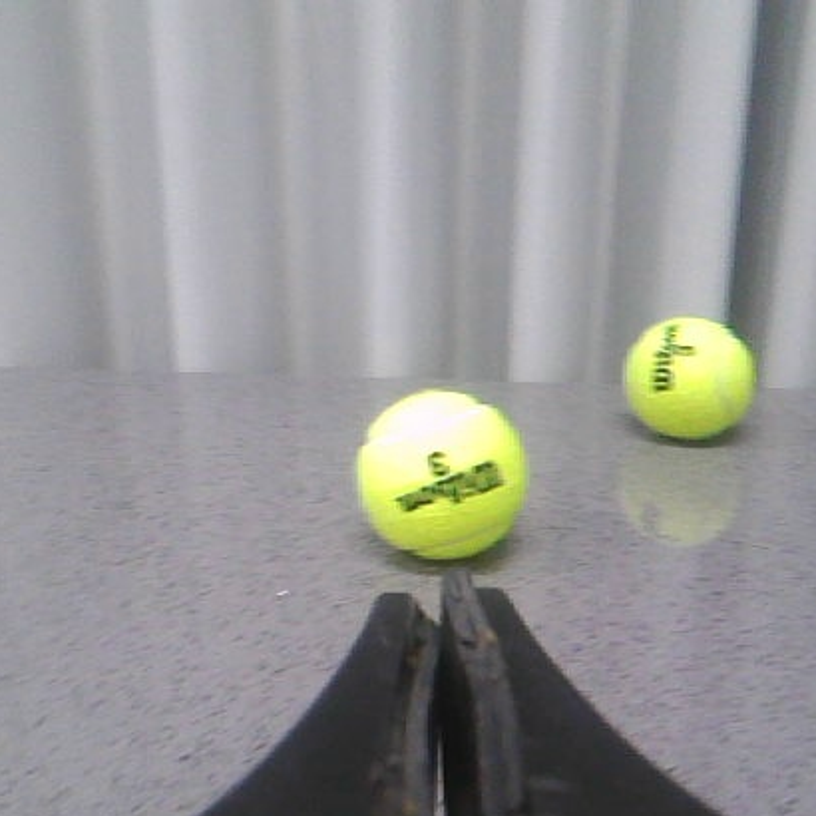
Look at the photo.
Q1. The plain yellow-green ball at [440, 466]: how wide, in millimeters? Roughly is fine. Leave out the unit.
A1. 66

